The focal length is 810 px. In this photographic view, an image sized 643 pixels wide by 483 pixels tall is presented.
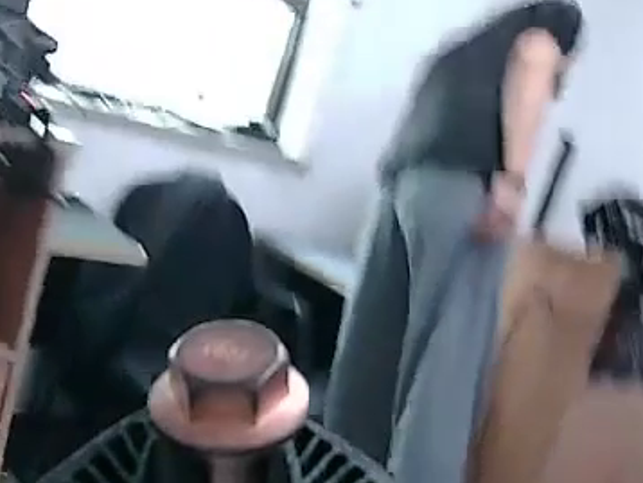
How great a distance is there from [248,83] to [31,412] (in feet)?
3.158

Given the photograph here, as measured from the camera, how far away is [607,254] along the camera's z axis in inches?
66.50

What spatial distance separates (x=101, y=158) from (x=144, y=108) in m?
0.163

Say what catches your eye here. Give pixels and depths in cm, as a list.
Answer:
- bolt [225,464]: 11.2 cm

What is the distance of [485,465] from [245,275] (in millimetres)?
714

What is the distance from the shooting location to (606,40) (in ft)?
8.289

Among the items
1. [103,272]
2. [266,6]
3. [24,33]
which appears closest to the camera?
[24,33]

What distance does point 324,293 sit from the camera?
2.186m

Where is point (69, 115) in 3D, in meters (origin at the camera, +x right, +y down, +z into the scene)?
(-0.553, -0.276, 1.764)

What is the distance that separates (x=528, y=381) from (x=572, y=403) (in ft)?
0.358

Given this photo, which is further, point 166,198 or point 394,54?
point 394,54

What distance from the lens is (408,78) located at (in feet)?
7.378

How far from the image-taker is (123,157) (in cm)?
184.3

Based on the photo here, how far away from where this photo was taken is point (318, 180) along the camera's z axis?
2203mm

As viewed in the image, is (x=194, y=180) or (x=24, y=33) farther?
(x=194, y=180)

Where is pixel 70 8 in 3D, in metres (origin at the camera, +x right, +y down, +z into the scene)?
(-0.539, -0.501, 1.743)

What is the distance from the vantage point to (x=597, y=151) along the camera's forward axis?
2628 mm

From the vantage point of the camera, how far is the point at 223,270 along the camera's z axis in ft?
6.264
